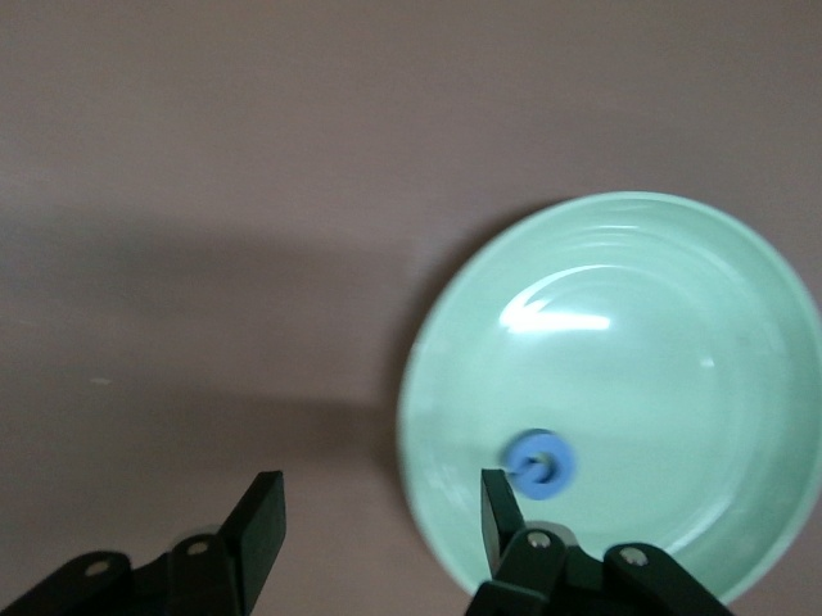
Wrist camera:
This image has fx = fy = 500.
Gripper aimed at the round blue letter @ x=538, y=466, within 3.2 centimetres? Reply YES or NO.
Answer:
NO
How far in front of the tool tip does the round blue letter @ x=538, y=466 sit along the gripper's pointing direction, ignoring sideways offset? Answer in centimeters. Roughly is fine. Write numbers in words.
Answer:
six centimetres
